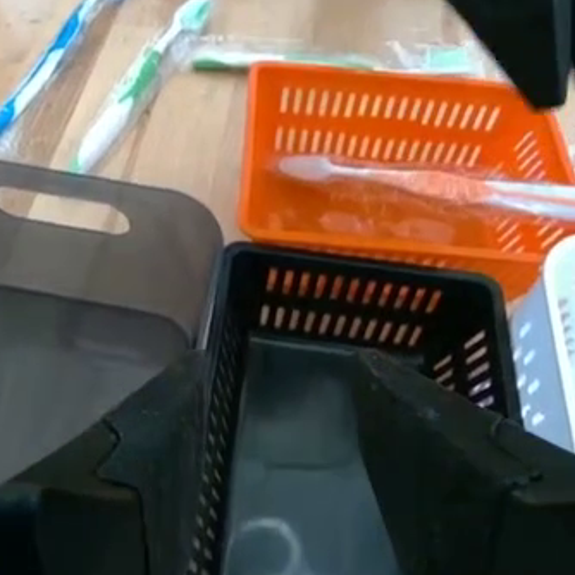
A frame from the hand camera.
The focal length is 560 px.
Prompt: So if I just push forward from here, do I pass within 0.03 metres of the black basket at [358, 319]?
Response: No

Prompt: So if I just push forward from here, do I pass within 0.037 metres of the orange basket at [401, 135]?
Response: No

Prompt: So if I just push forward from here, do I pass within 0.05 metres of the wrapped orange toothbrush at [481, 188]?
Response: No

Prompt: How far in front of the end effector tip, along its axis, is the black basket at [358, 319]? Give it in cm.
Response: Measured along the approach axis, the fingertips are short of the black basket at [358, 319] by 13.2 centimetres.

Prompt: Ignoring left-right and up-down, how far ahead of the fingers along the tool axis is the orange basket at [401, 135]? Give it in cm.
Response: The forward distance from the fingertips along the gripper's axis to the orange basket at [401, 135] is 21.9 centimetres.

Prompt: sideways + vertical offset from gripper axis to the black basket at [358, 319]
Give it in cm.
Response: The sideways and vertical offset from the gripper's axis to the black basket at [358, 319] is 5.0 centimetres to the right and 5.0 centimetres down.

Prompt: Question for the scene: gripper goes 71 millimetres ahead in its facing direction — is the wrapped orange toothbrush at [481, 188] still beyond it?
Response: Yes

